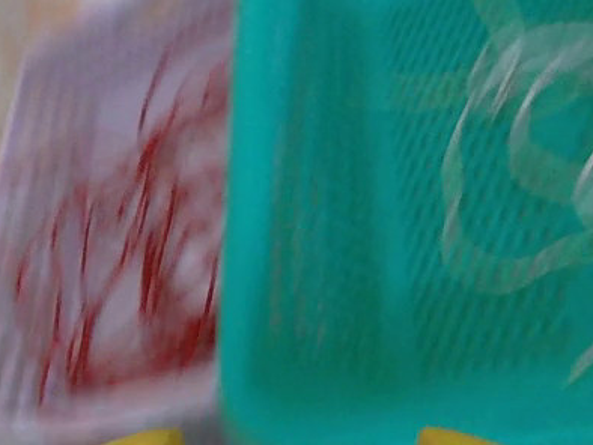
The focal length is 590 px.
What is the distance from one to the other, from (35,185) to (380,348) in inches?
12.62

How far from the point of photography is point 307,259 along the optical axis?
0.27m

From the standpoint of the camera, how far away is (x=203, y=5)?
0.47 metres

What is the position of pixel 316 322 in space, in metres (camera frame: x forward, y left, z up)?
(0.263, -0.009, -0.045)

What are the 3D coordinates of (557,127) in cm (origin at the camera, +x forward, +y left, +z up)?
(30.2, -13.4, 4.9)

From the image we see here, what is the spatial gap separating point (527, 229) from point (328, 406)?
0.14 m

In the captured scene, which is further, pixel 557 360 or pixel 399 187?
pixel 399 187

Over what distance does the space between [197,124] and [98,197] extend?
0.11 meters

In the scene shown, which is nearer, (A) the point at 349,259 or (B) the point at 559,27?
(A) the point at 349,259

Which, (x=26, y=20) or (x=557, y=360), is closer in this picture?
(x=557, y=360)

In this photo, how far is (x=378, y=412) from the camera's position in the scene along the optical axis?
240 millimetres

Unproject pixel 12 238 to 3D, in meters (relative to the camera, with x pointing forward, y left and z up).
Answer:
(0.437, 0.211, -0.012)

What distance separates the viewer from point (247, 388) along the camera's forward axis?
218mm

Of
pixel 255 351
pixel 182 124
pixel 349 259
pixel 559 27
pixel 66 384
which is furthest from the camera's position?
pixel 182 124

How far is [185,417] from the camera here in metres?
0.35

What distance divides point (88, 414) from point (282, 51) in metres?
0.21

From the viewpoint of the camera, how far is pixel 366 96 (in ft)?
1.22

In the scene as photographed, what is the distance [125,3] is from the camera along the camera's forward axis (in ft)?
1.53

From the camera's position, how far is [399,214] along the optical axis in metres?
0.33

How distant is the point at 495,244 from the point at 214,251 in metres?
0.19

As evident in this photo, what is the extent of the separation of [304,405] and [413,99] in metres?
0.21

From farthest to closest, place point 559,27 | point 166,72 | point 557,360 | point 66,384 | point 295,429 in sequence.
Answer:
point 166,72 > point 66,384 > point 559,27 > point 557,360 > point 295,429

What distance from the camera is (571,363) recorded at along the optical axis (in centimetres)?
25.3
